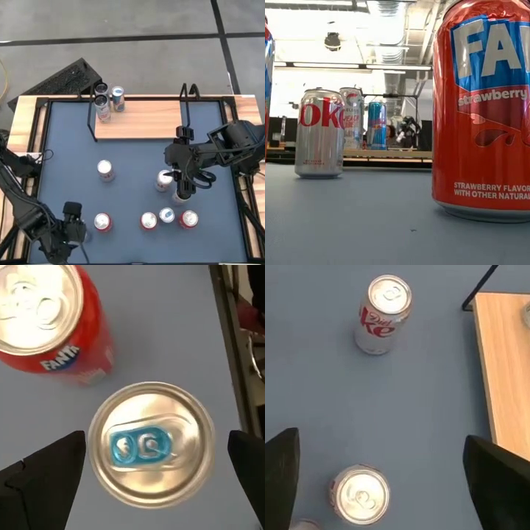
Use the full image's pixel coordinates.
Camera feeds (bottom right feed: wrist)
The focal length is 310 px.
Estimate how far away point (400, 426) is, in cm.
47.1
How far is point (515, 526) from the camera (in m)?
0.08
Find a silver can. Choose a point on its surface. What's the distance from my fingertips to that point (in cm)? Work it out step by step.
Where the fingertips would meet: pixel (387, 449), depth ≈ 10.9 cm
Silver can: pixel (359, 494), depth ≈ 32.5 cm
Ahead = object depth − fingertip depth = 32.5 − 10.9 = 21.6 cm
Right of the fingertips ≈ -0.8 cm
Down from the fingertips ≈ 8.4 cm
Total distance = √(ahead² + right² + down²) = √(21.6² + (-0.8)² + 8.4²) = 23.2 cm
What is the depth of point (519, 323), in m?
0.48
